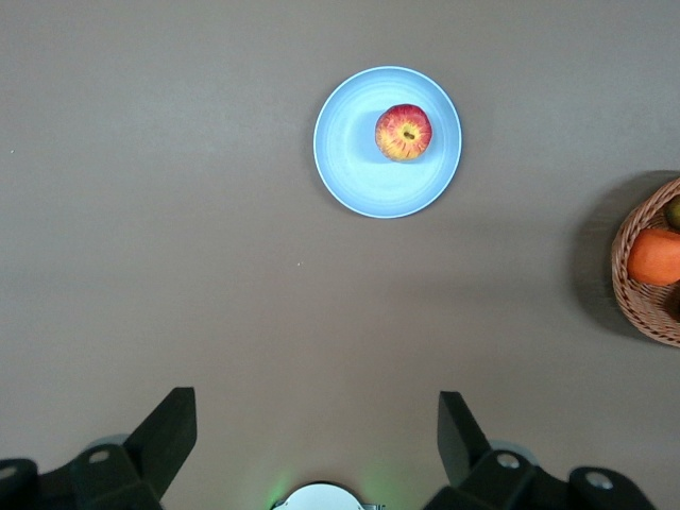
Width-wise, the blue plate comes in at 19.8cm.
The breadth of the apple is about 7.1cm.
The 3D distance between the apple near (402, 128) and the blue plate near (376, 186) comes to 9.7cm.
